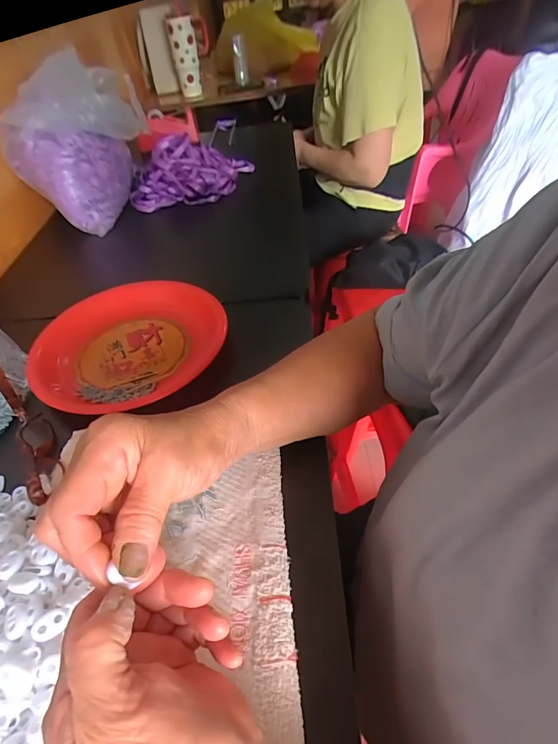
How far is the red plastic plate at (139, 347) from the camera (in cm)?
47.0
